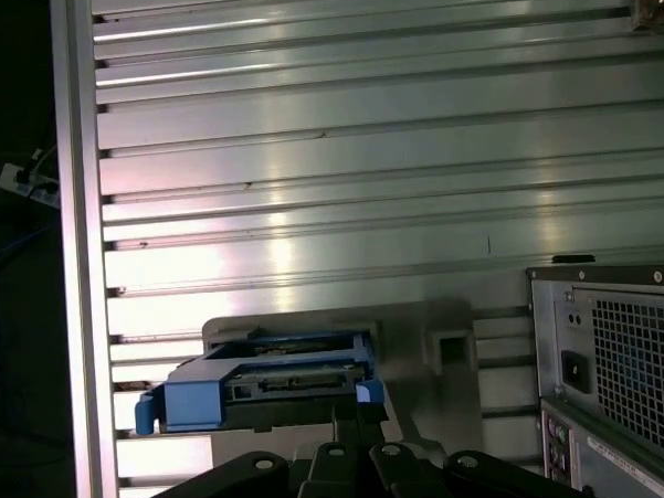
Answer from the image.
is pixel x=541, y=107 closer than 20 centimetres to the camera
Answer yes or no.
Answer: no
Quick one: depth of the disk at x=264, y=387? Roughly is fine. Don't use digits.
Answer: twenty-one centimetres
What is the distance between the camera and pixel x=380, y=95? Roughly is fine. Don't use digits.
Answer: thirty-seven centimetres
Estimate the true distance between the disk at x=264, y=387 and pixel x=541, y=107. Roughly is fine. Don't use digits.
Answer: thirty-one centimetres
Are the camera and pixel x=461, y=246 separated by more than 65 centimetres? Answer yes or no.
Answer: no
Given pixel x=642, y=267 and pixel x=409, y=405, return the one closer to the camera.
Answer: pixel x=642, y=267
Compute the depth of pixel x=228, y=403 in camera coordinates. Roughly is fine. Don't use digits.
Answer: twenty-one centimetres
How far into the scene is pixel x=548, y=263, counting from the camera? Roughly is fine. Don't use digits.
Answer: thirty-six centimetres
